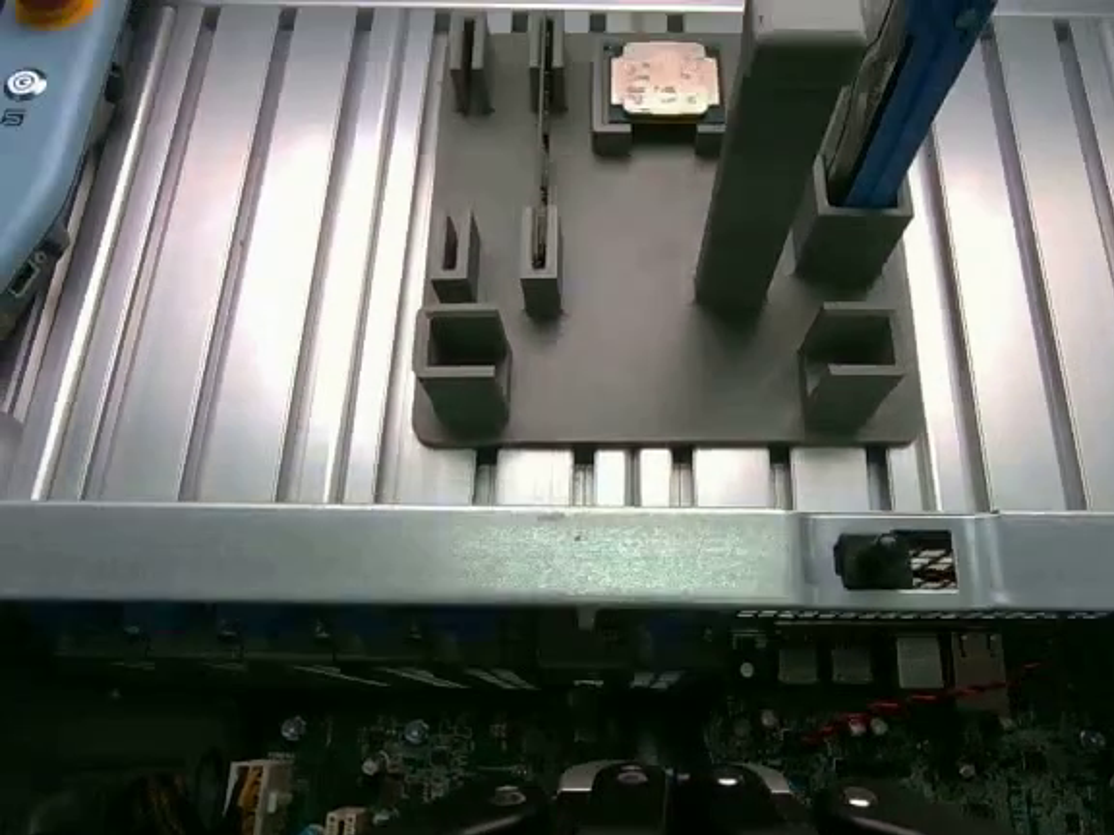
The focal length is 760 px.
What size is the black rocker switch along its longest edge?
0.5in
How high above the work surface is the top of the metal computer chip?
0.8in
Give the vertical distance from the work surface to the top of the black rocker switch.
6.6in
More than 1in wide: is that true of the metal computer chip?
Yes
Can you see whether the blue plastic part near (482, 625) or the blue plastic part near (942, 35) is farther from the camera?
The blue plastic part near (942, 35)
